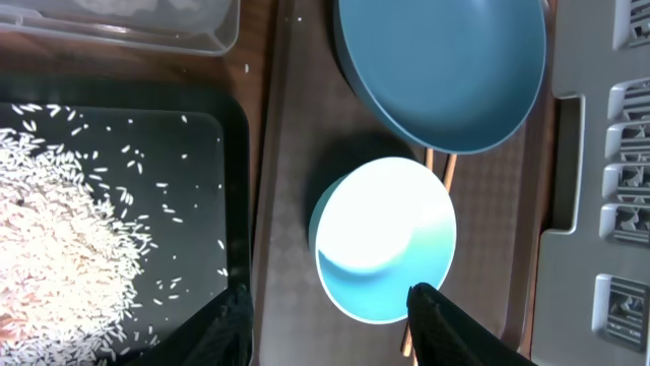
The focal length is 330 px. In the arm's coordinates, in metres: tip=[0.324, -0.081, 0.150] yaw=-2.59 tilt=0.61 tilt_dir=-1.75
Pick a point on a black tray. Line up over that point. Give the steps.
Black tray: at (203, 132)
Spot straight below the gripper: (237, 228)
Gap right in the picture ≈ -0.022 m
Gap up in the picture ≈ 0.065 m
Picture right, in the arm's axes = (cos(yaw), sin(yaw)) = (cos(-2.59), sin(-2.59)) = (-0.852, -0.524)
Picture up, in the arm's axes = (-sin(yaw), cos(yaw)) = (0.524, -0.852)
Move = gap right * picture right + gap up * picture up = -0.022 * (-0.852, -0.524) + 0.065 * (0.524, -0.852) = (0.053, -0.044) m
Goal = tip + move = (0.324, -0.081) + (0.053, -0.044) = (0.377, -0.125) m
Distance to move = sqrt(0.053^2 + (-0.044)^2) = 0.069 m
Already lined up (within 0.02 m)? 0.069 >= 0.02, so no
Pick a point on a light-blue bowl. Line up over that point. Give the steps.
Light-blue bowl: at (386, 239)
Spot straight below the gripper: (237, 228)
Gap right in the picture ≈ 0.128 m
Gap up in the picture ≈ -0.018 m
Picture right, in the arm's axes = (cos(yaw), sin(yaw)) = (cos(-2.59), sin(-2.59)) = (-0.852, -0.524)
Picture up, in the arm's axes = (-sin(yaw), cos(yaw)) = (0.524, -0.852)
Move = gap right * picture right + gap up * picture up = 0.128 * (-0.852, -0.524) + (-0.018) * (0.524, -0.852) = (-0.118, -0.052) m
Goal = tip + move = (0.324, -0.081) + (-0.118, -0.052) = (0.206, -0.133) m
Distance to move = sqrt((-0.118)^2 + (-0.052)^2) = 0.129 m
Already lined up (within 0.02 m)? 0.129 >= 0.02, so no
